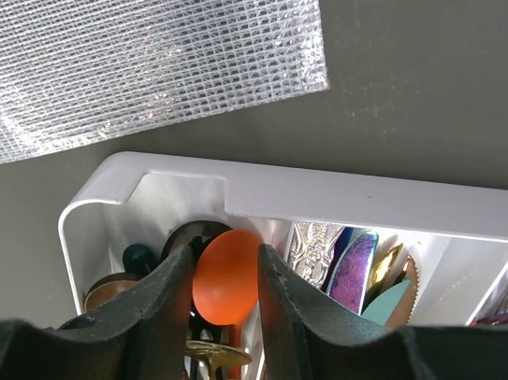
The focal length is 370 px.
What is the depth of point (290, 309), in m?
0.08
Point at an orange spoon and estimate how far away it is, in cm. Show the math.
Pixel: (224, 282)
Opposite edges: (222, 325), (230, 231)
Apparent span = √((230 − 222)² + (325 − 231)²) = 94 px
Physical span ≈ 4.1 cm
Distance = focal length × physical span ÷ apparent span = 370 × 4.1 ÷ 94 = 16.1 cm
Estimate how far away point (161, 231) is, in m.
0.17
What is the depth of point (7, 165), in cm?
15.6
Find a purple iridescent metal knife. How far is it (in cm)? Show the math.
Pixel: (347, 287)
Opposite edges: (336, 266), (369, 273)
Apparent span = √((369 − 336)² + (273 − 266)²) = 34 px
Physical span ≈ 1.5 cm
Distance = focal length × physical span ÷ apparent span = 370 × 1.5 ÷ 34 = 16.3 cm
